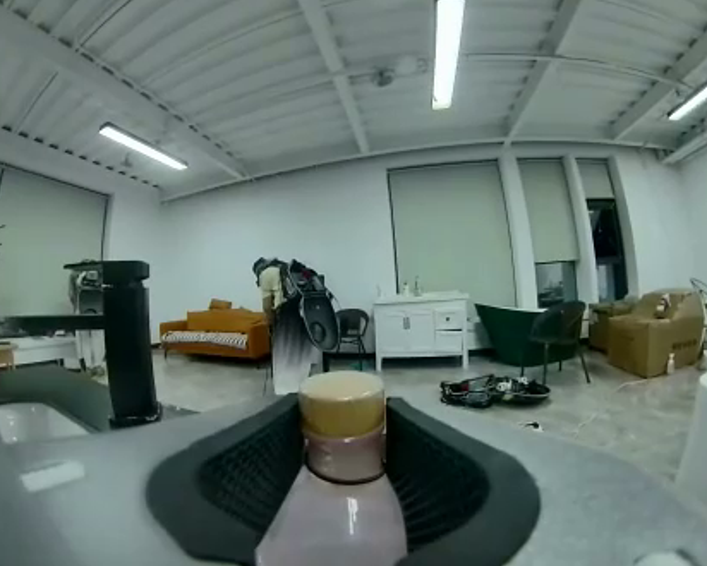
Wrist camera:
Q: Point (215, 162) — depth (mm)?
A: I'd say 2948 millimetres.
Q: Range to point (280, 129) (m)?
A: 2.753 metres, roughly.
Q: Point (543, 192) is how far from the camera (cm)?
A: Around 295.6 centimetres.
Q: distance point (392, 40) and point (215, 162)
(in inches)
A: Straight line: 100.1 inches.
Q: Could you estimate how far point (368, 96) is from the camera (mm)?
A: Maybe 2322 millimetres.
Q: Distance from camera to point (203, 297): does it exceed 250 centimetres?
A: Yes
